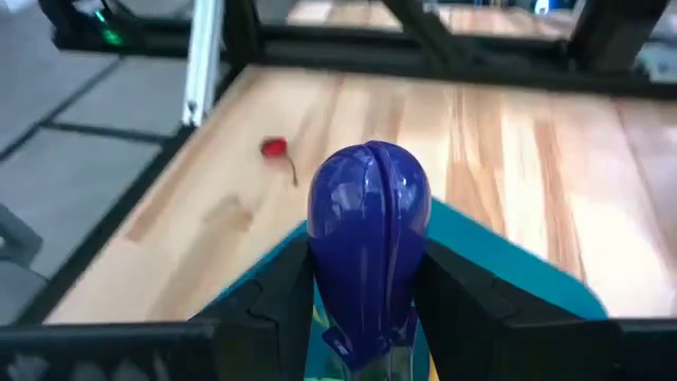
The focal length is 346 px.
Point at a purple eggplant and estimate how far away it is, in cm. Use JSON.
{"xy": [369, 238], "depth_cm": 7.8}
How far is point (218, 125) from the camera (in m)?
0.328
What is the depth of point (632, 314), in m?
0.192
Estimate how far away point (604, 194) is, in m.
0.247
